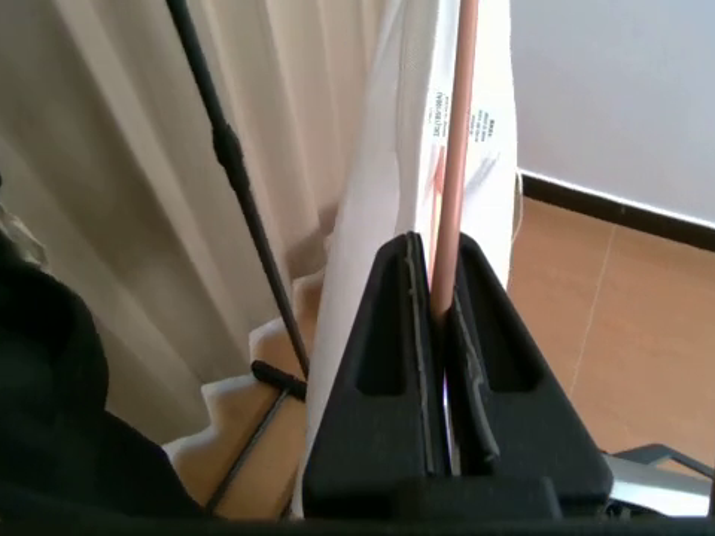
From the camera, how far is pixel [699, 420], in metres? about 1.113 metres
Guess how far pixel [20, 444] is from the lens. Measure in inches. about 11.6 inches
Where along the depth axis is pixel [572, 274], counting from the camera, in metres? about 1.446 metres
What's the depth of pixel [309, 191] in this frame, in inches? about 49.6 inches
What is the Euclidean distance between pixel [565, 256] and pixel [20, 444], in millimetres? about 1476 millimetres
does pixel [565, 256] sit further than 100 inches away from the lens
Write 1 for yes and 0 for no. 0
